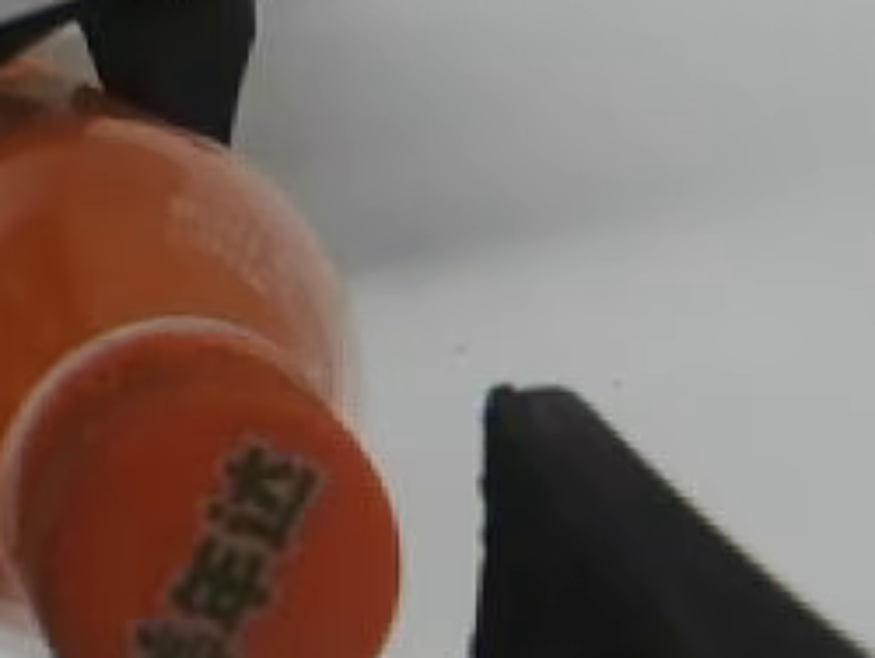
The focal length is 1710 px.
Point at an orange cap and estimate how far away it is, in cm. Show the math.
Position in the image: (204, 544)
Endpoints: (54, 651), (348, 430)
Size in pixels = sqrt((348 - 54)^2 + (651 - 430)^2) = 368 px
Physical size ≈ 2.6 cm
Depth = focal length * physical size / size in pixels = 1710 * 2.6 / 368 = 12.1 cm
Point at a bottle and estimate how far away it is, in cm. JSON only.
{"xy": [57, 236], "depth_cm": 16.5}
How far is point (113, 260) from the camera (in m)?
0.159
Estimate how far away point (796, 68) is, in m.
0.384
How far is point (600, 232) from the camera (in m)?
0.382
